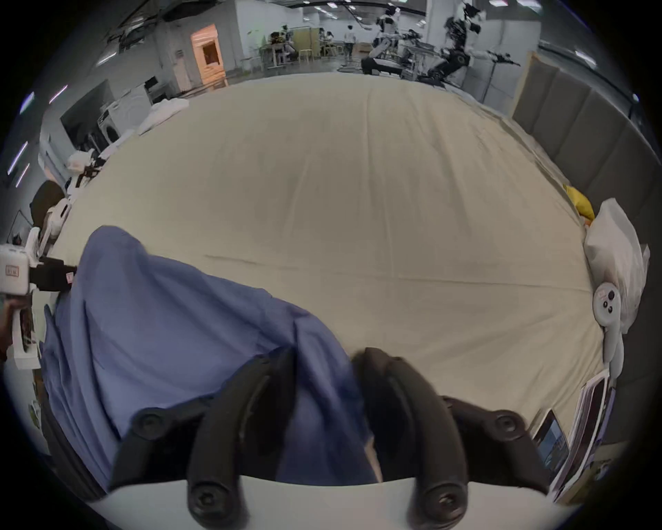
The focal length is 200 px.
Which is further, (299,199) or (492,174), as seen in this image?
(492,174)

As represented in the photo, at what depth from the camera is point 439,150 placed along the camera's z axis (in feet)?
0.59

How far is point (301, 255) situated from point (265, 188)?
0.07m

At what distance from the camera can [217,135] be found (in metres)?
0.20

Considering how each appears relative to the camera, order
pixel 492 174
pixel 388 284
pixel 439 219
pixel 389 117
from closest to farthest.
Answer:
pixel 388 284 < pixel 439 219 < pixel 492 174 < pixel 389 117

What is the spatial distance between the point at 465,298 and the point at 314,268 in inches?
3.92

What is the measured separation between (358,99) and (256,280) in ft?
1.11

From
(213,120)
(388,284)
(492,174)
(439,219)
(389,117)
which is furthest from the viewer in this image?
(213,120)

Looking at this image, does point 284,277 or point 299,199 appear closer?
point 284,277

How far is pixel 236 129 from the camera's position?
207 millimetres

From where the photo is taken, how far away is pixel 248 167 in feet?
0.53

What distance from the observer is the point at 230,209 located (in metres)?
0.14

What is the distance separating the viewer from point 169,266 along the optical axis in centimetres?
10.4

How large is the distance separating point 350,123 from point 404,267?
198 mm

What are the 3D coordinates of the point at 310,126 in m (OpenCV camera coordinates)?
(-0.025, -0.168, 0.198)

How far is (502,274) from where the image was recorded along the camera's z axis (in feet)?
0.37

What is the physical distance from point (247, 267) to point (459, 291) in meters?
0.14

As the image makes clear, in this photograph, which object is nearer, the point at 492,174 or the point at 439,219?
the point at 439,219

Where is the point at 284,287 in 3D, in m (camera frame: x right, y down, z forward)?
(-0.026, 0.013, 0.109)

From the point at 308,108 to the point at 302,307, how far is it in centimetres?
28.5

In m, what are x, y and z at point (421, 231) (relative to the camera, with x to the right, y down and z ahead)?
(0.064, -0.024, 0.128)

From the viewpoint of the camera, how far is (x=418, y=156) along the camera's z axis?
0.17 m

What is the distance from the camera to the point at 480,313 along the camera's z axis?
0.10m
